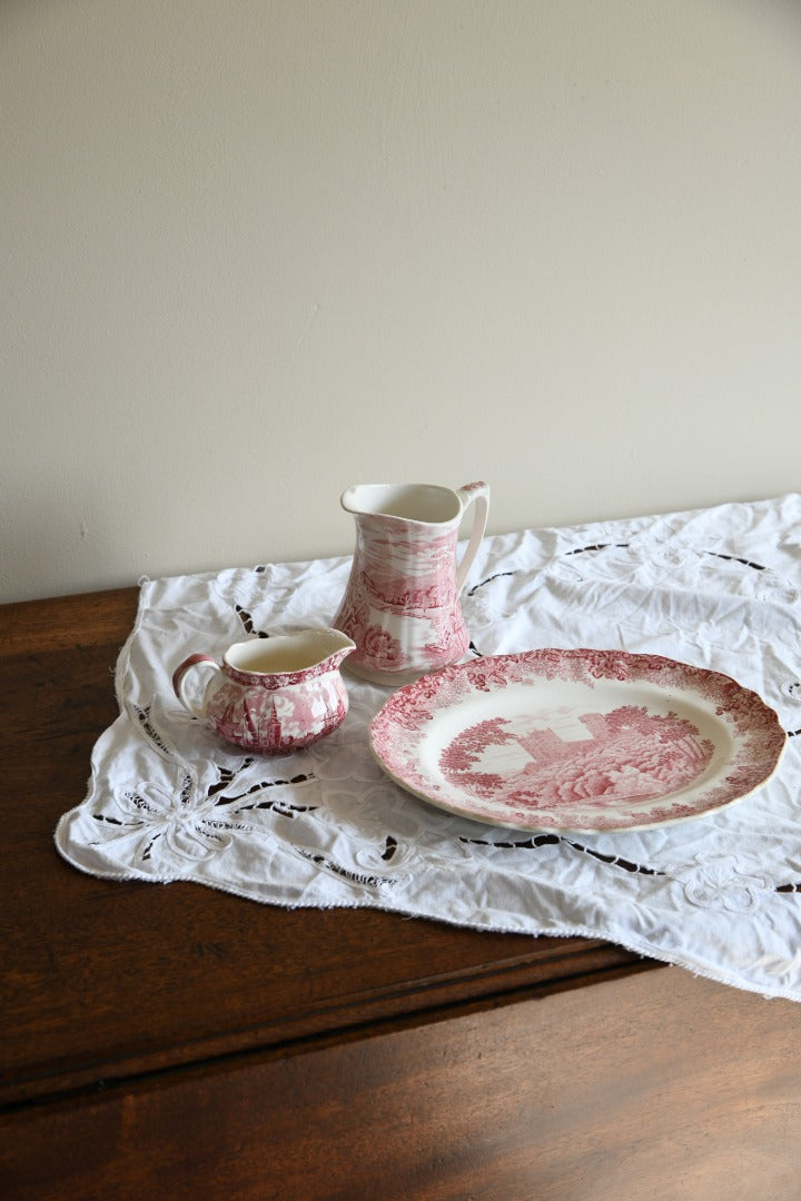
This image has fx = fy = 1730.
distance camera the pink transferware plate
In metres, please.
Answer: 1.18 m
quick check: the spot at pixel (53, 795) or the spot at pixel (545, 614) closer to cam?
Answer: The spot at pixel (53, 795)
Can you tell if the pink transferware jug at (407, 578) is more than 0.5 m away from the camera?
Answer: Yep
